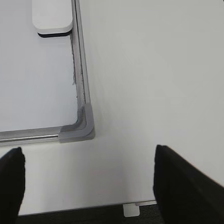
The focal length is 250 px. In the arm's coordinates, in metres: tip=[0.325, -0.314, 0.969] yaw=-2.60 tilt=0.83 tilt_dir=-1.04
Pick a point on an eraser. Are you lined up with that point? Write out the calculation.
Eraser: pixel (52, 15)
Where the gripper would land if lowered vertically: (84, 195)
Gap right in the picture ≈ -0.048 m
Gap up in the picture ≈ 0.262 m
Picture right, in the arm's axes = (cos(yaw), sin(yaw)) = (cos(-2.60), sin(-2.60)) = (-0.857, -0.516)
Picture up, in the arm's axes = (-sin(yaw), cos(yaw)) = (0.516, -0.857)
Move = gap right · picture right + gap up · picture up = -0.048 · (-0.857, -0.516) + 0.262 · (0.516, -0.857) = (0.176, -0.200) m
New position = tip + move = (0.325, -0.314) + (0.176, -0.200) = (0.501, -0.514) m
Distance to move = √(0.176² + (-0.200)²) = 0.266 m
Lined up (within 0.02 m)? 0.266 ≥ 0.02, so no
